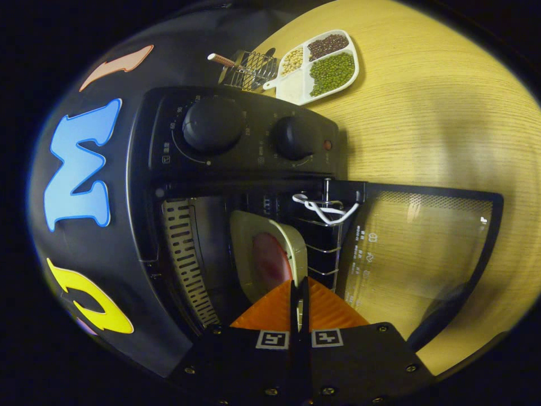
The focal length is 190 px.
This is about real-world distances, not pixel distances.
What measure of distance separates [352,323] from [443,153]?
15.8cm

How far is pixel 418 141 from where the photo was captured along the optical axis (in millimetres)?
108

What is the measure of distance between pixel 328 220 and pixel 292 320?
83mm

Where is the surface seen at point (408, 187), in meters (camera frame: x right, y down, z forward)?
(0.122, -0.017, 0.126)

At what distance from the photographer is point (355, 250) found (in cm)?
18.5

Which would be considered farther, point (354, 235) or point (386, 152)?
point (354, 235)

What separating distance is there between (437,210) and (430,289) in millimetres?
93

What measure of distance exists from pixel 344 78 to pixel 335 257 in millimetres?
217

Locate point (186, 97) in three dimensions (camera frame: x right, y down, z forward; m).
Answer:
(-0.056, -0.073, 0.085)

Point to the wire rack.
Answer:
(330, 252)

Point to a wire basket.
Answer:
(247, 65)

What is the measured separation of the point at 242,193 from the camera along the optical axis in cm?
12.2

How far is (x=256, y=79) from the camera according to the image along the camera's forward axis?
10.41 inches

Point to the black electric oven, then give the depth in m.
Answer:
(238, 141), 0.106 m

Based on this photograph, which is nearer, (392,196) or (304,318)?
(304,318)

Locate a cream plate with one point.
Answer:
(250, 225)

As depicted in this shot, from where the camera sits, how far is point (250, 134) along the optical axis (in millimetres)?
112

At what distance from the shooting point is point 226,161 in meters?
0.106

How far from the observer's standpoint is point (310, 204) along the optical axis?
139mm

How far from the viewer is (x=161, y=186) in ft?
0.292

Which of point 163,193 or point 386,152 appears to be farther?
point 386,152
